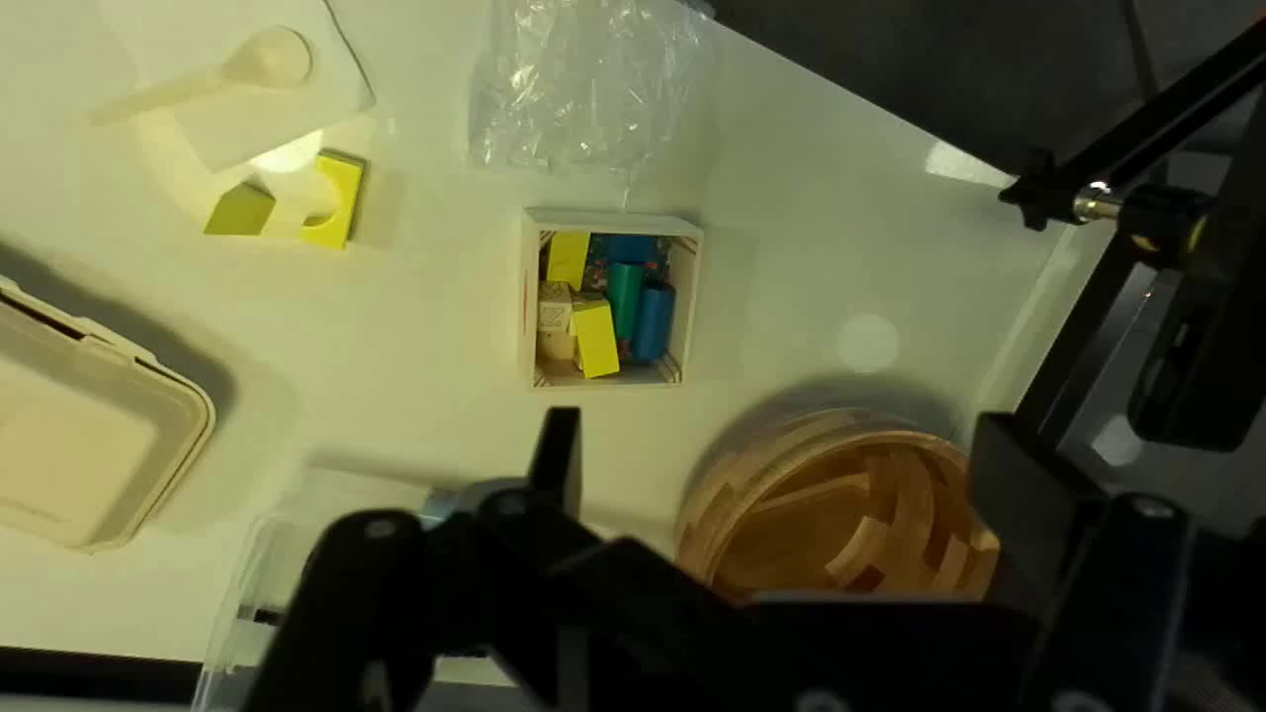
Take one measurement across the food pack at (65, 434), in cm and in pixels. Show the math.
Real size ≈ 14.2 cm
Edges: (18, 529), (117, 333)
Size in the image = sqrt((117 - 18)^2 + (529 - 333)^2) = 220 px
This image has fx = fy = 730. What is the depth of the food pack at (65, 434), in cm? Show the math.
Distance = focal length * real size / size in the image = 730 * 14.2 / 220 = 47.1 cm
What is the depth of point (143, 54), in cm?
46.9
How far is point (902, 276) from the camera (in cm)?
71.8
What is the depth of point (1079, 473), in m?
0.130
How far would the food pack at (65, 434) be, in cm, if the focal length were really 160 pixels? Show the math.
Distance = focal length * real size / size in the image = 160 * 14.2 / 220 = 10.3 cm
